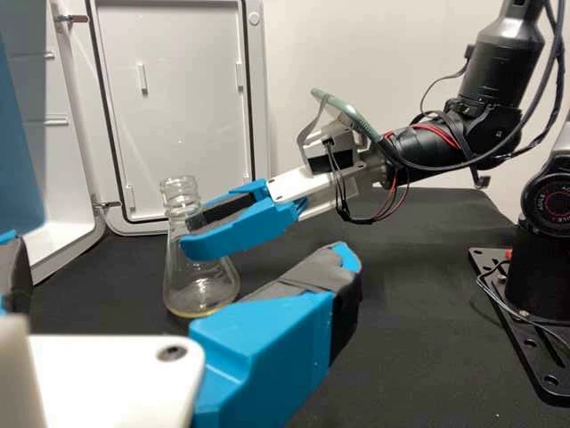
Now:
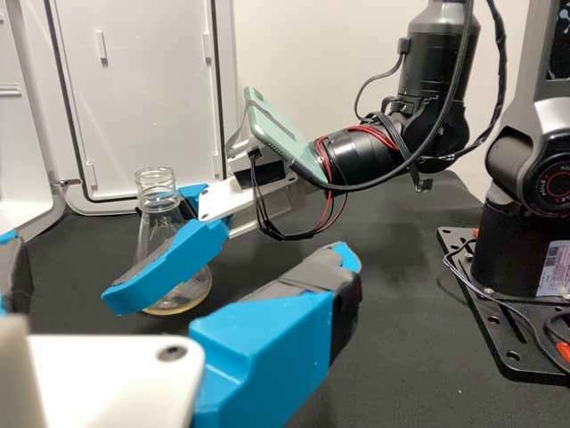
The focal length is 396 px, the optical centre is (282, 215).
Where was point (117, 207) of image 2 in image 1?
[152, 227]
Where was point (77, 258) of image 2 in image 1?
[117, 276]
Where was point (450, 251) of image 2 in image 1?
[482, 272]
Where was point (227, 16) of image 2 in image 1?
[258, 47]
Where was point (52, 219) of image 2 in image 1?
[94, 240]
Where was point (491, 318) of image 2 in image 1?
[527, 341]
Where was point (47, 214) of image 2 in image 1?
[89, 235]
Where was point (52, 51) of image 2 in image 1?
[97, 83]
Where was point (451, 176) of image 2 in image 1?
[482, 196]
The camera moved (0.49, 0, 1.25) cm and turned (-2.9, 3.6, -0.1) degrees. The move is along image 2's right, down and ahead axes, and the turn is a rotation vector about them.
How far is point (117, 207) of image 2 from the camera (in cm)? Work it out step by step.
Same point in image 1: (152, 227)
Lens distortion: small
Without the rotation = (152, 227) rotated by (2.9, -3.6, 0.1) degrees = (124, 207)
Disparity in x = 124 - 117 = 7 px, too small to triangulate
Depth by eye ≈ 59.7 cm
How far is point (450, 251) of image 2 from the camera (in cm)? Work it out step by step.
Same point in image 1: (482, 272)
Lens distortion: small
Without the rotation = (482, 272) rotated by (2.9, -3.6, 0.1) degrees = (451, 251)
Disparity in x = 451 - 450 = 1 px, too small to triangulate
Depth by eye ≈ 47.2 cm
